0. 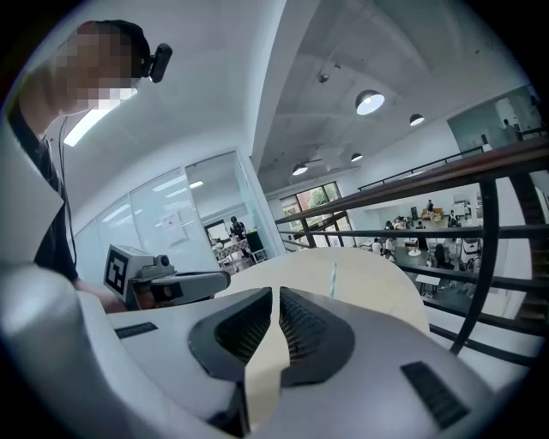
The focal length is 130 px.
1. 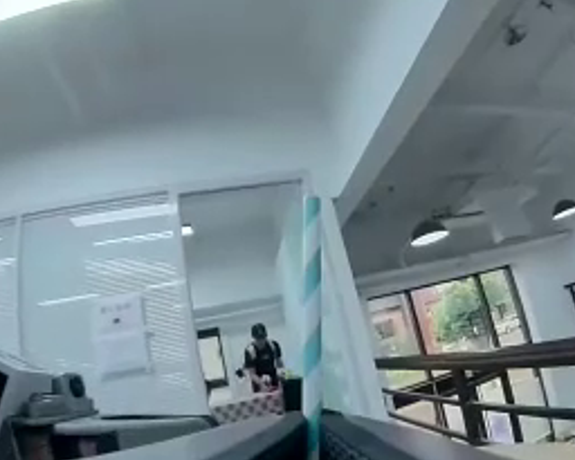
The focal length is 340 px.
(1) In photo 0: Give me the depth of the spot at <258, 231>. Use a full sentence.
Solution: Seen from the camera, the spot at <258, 231> lies at a depth of 273 centimetres.
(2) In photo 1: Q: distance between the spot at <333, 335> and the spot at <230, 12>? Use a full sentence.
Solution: The distance separating the spot at <333, 335> and the spot at <230, 12> is roughly 250 centimetres.
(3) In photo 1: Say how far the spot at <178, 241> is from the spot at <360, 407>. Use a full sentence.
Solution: A straight line from the spot at <178, 241> to the spot at <360, 407> would be 159 centimetres long.
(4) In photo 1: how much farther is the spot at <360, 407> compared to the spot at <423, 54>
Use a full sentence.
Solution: The offset in depth of the spot at <360, 407> relative to the spot at <423, 54> is 69 centimetres.
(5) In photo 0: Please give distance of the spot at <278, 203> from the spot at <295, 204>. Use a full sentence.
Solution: The real-world distance between the spot at <278, 203> and the spot at <295, 204> is approximately 90 centimetres.
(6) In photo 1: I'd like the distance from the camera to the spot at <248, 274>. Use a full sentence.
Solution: Seen from the camera, the spot at <248, 274> lies at a depth of 502 centimetres.
